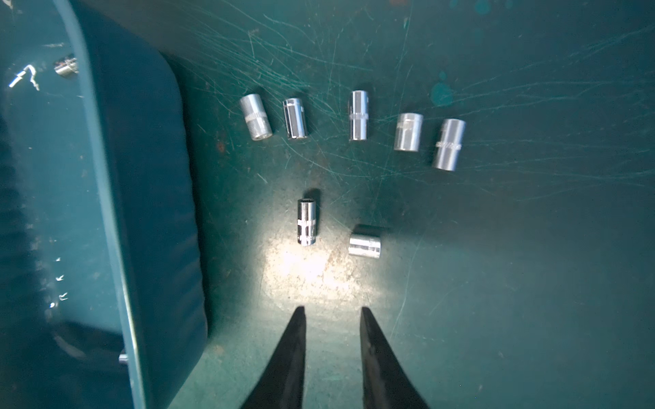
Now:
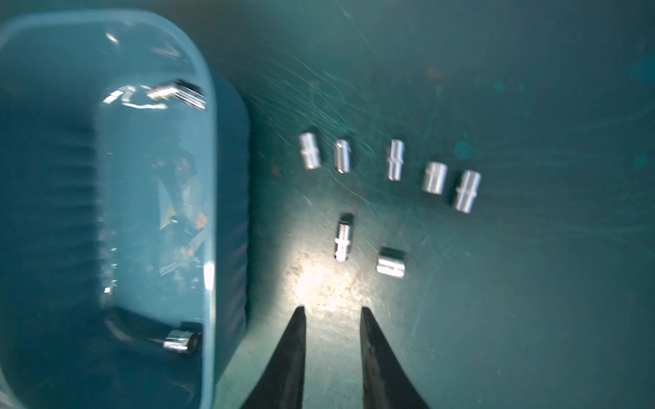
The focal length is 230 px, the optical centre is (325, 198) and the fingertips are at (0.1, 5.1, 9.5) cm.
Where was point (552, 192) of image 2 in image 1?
[554, 134]
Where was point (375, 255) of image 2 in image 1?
[347, 235]
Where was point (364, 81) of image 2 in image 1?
[313, 22]
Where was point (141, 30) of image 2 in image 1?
out of view
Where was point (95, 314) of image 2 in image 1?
[42, 331]
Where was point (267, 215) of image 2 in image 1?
[219, 202]
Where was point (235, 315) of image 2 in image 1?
[187, 319]
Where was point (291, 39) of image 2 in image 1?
out of view
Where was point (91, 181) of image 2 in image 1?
[11, 183]
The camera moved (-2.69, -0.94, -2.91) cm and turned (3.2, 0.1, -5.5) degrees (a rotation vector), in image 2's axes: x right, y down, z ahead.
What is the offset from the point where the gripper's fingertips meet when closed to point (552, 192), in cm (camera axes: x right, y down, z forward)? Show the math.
Same point in image 1: (554, 134)
Lens distortion: small, but non-square pixels can throw off triangulation
Depth ≈ 15.7 cm
Right of the camera = (x − centre x) × depth ÷ focal length = (552 − 325) × 15.7 ÷ 230 = 15.5 cm
Down from the camera = (y − centre y) × depth ÷ focal length = (192 − 198) × 15.7 ÷ 230 = -0.4 cm
From the fingertips = (right, down, depth) − fingertips = (15.5, -0.4, 15.7) − (0.1, 5.1, 9.5) = (15.4, -5.5, 6.2) cm
Would the fingertips close on that exact spot? no
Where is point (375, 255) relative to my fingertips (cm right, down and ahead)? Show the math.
Same point in image 1: (347, 235)
Lens distortion: small
Without the rotation = (347, 235) rotated by (-3.2, -0.1, 5.5) degrees = (343, 250)
Shift in x = 343 − 375 = -32 px
Pixels from centre = 343 − 325 = 18 px
Depth = (focal length × move right − pixels from centre × move ahead) ÷ shift = (230 × (-2.69) − 18 × (-2.91)) ÷ (-32) = (-618.7 − (-52.38)) ÷ (-32) = -566.32 ÷ (-32) = 17.7 cm
Right of the camera ≈ 3.8 cm
Down from the camera ≈ 4.1 cm
From the fingertips = (right, down, depth) − fingertips = (3.8, 4.1, 17.7) − (0.1, 5.1, 9.5) = (3.7, -1.0, 8.2) cm
Would the fingertips close on that exact spot? no
